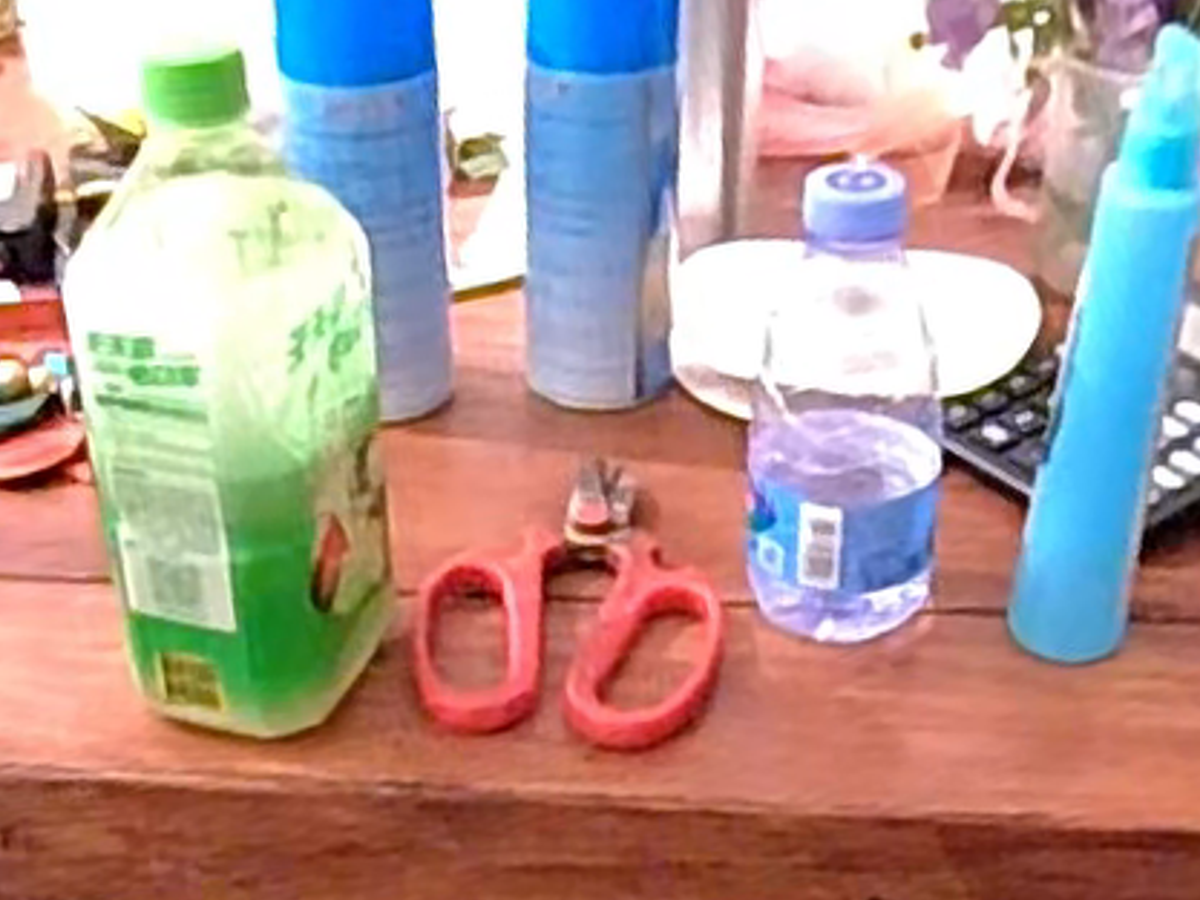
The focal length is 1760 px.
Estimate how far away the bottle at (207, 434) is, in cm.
54.7
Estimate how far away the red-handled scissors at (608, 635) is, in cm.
63.3
